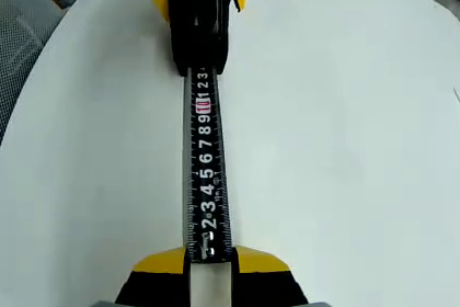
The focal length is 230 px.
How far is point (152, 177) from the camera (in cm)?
14.6
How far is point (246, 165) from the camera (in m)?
0.149
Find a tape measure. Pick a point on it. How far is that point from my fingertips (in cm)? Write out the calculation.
Where the fingertips would meet: at (218, 246), depth ≈ 12.5 cm
Tape measure: at (207, 220), depth ≈ 12.4 cm
Forward = object depth - fingertip depth = 12.4 - 12.5 = -0.1 cm
Right of the fingertips ≈ -0.6 cm
Down from the fingertips ≈ -1.7 cm
Straight-line distance = √(forward² + right² + down²) = √((-0.1)² + (-0.6)² + (-1.7)²) = 1.8 cm
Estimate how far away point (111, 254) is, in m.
0.122
